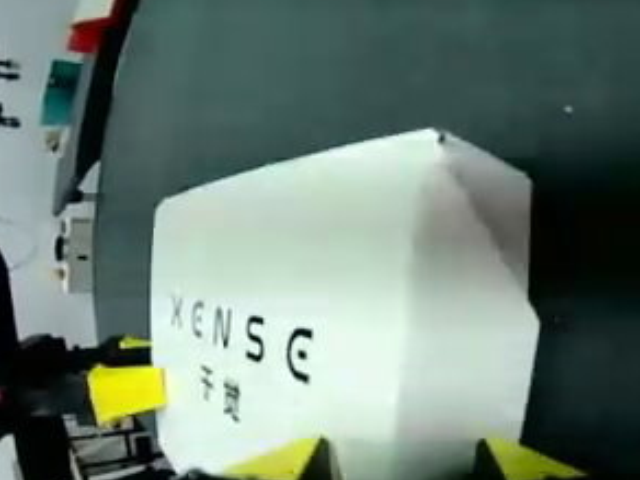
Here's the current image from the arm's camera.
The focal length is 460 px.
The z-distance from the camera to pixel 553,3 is 11.6 centimetres.
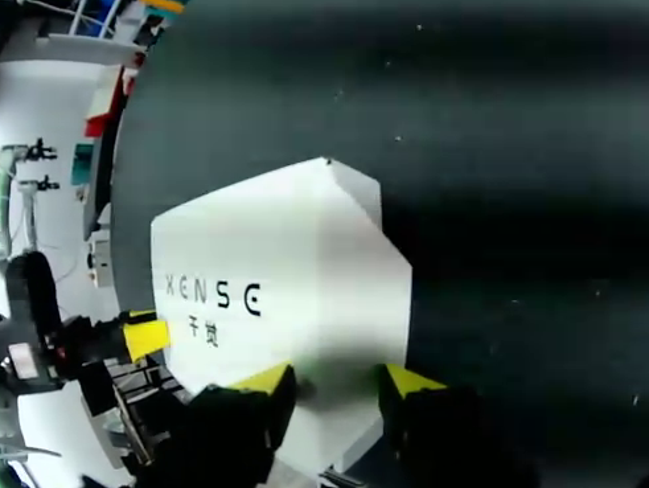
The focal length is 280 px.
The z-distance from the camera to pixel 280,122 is 17.5 centimetres.
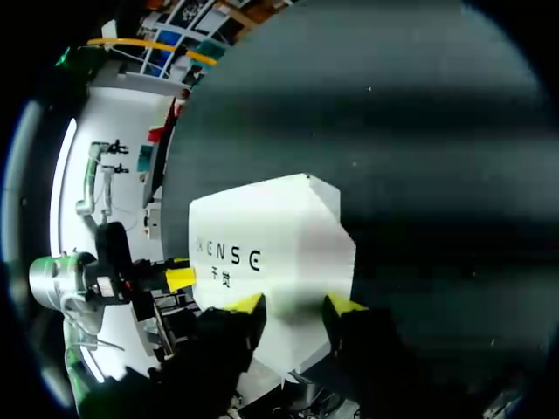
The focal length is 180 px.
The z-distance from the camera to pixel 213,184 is 27.2 centimetres.
